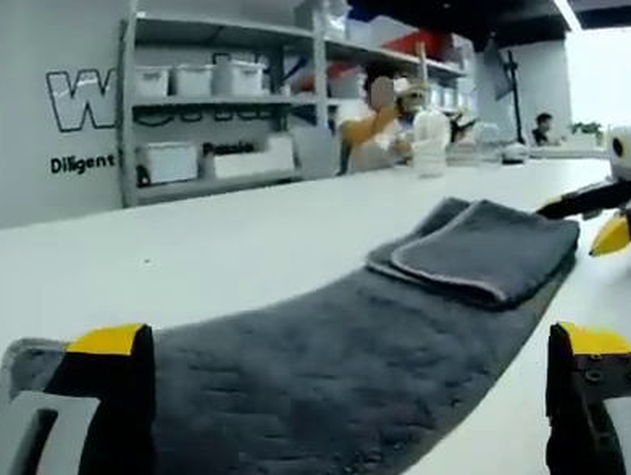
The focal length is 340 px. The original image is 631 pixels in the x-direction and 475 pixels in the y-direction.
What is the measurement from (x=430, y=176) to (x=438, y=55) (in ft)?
14.275

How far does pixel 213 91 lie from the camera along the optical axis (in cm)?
225.1

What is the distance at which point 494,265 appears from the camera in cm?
26.2

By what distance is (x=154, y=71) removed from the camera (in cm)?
188.2

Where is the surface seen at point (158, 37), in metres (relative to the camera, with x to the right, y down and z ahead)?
(-1.237, -1.432, 2.076)

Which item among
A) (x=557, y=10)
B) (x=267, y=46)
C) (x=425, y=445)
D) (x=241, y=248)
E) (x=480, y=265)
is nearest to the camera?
(x=425, y=445)

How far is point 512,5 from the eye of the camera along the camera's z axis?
3.480 metres

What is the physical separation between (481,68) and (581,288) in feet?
19.307

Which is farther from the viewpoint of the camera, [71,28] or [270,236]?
[71,28]

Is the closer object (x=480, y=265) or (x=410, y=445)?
(x=410, y=445)

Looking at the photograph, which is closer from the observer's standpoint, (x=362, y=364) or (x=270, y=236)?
(x=362, y=364)

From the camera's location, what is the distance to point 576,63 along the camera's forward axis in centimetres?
382.6

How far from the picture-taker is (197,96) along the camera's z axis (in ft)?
6.734

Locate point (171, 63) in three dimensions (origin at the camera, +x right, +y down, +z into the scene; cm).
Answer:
(-120.5, -133.9, 234.2)

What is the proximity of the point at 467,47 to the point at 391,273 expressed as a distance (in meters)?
5.558

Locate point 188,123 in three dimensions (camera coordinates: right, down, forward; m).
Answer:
(-1.058, -0.884, 2.548)

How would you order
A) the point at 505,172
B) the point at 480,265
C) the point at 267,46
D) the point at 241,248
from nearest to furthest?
the point at 480,265 < the point at 241,248 < the point at 505,172 < the point at 267,46

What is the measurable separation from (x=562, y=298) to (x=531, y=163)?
1444 mm

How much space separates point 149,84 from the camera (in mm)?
1890

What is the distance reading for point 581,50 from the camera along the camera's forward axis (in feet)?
12.062

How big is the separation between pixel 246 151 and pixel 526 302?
293.2 centimetres

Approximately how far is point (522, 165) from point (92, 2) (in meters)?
3.118

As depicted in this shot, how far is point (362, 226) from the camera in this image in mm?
537
